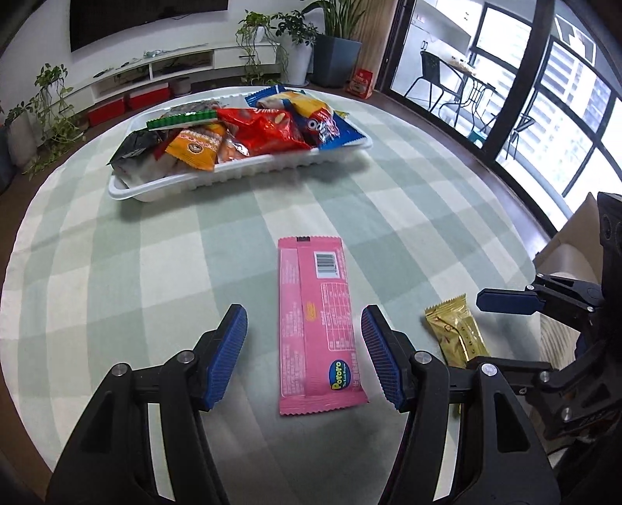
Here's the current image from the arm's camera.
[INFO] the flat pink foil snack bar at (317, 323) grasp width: 48 millimeters
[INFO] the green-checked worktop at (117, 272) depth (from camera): 154 millimeters
